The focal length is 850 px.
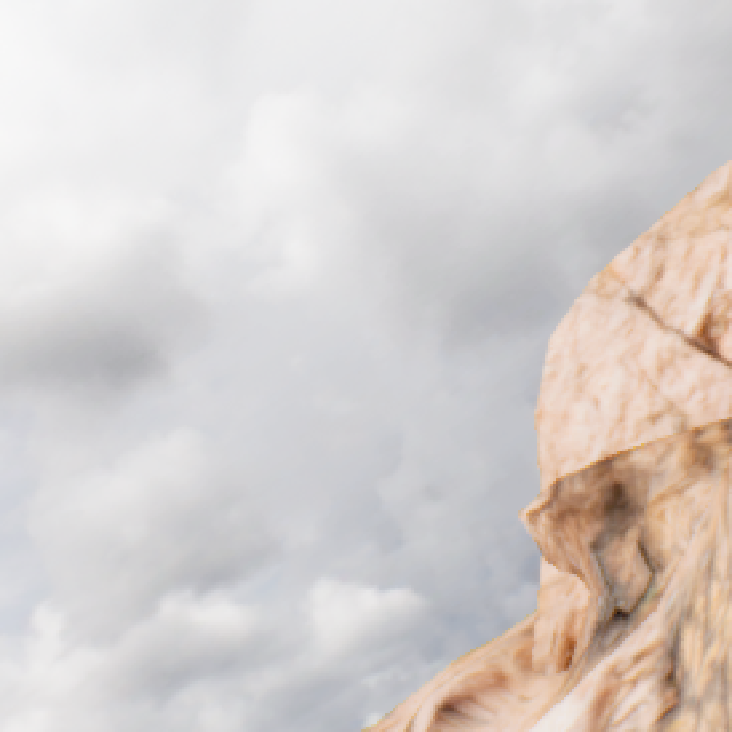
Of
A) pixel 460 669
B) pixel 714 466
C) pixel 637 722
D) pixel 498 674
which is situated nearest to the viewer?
pixel 637 722

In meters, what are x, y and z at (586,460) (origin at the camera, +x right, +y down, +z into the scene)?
(9.52, 3.56, 41.77)

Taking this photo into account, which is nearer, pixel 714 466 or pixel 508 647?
pixel 714 466

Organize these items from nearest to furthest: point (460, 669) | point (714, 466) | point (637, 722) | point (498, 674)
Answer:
point (637, 722), point (714, 466), point (498, 674), point (460, 669)

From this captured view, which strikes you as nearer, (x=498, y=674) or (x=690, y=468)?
(x=690, y=468)

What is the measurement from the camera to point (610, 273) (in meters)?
44.7

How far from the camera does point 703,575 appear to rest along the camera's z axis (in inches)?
699

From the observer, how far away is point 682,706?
56.6ft

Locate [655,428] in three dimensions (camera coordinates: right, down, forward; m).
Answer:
(11.76, 1.96, 39.03)

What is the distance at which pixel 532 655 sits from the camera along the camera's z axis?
4082cm

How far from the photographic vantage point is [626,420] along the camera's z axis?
40349 mm

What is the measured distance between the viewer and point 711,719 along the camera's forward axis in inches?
627

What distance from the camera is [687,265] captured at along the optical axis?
132 ft

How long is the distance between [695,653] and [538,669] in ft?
78.8

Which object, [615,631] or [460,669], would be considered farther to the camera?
[460,669]

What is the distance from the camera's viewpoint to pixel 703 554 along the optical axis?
59.3 ft

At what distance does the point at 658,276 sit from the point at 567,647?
1639 centimetres

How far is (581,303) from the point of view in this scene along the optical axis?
45.8 meters

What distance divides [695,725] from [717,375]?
23024 millimetres

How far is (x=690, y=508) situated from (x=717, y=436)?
13.7ft

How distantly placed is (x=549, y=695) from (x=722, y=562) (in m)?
22.6

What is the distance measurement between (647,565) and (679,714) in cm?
1689

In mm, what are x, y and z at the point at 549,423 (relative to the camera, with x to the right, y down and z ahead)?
(8431, 2081, 44069)
